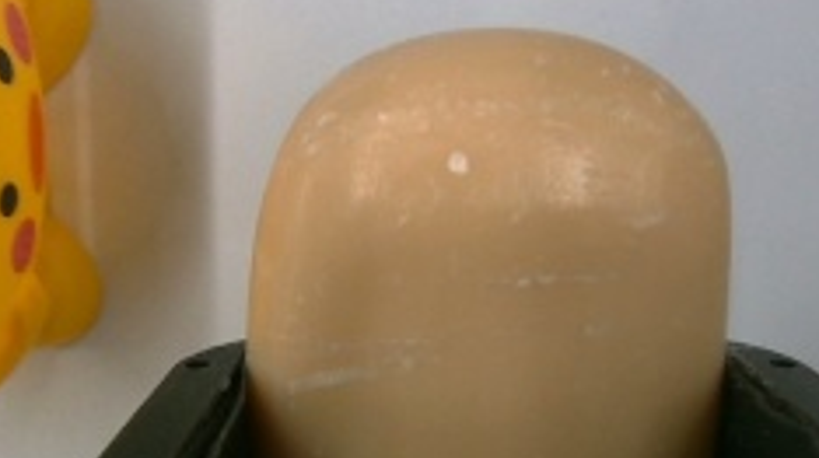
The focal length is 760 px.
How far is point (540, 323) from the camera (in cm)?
7.7
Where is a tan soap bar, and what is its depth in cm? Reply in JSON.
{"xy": [488, 291], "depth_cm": 7.6}
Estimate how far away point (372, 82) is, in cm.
8.0
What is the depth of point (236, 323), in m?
0.170
